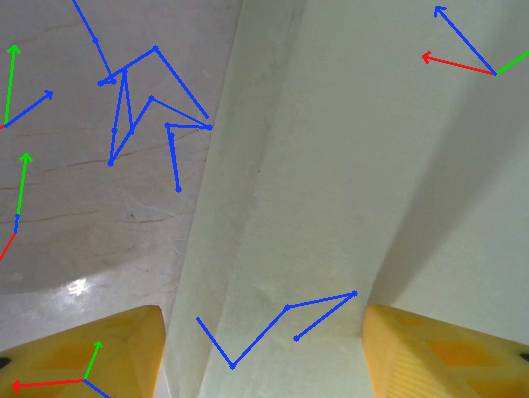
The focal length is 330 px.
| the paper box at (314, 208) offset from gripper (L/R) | 1.2 cm right |
